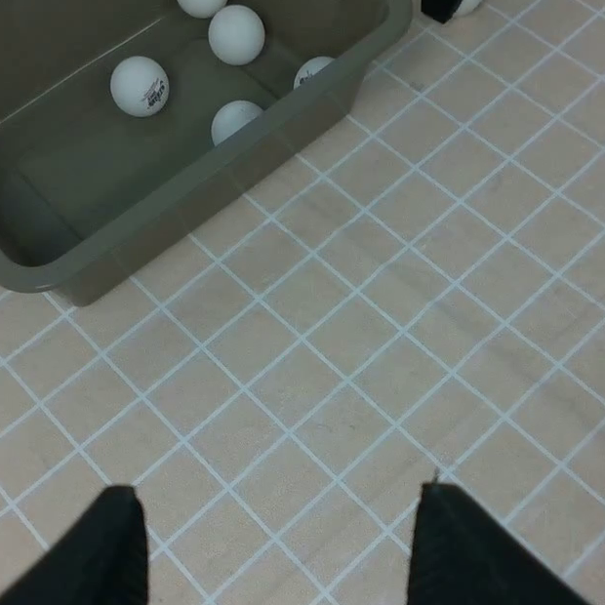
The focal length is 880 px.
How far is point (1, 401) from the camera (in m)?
0.533
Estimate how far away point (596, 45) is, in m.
0.628
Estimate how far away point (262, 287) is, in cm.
55.6
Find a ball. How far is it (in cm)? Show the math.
Position in the image: (238, 34)
Edge pixels: (215, 14), (257, 55)
Size in pixels = sqrt((257 - 215)^2 + (55 - 14)^2) = 59 px
Actual size ≈ 4.0 cm
Depth = focal length * actual size / size in pixels = 880 * 4.0 / 59 = 59.7 cm
